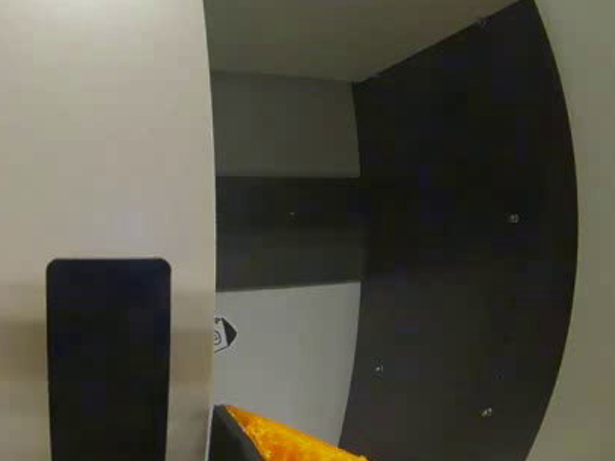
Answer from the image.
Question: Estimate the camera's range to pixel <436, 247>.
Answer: ~413 mm

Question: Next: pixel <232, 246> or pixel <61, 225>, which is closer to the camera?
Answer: Pixel <61, 225>

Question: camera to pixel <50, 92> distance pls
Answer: ~114 mm

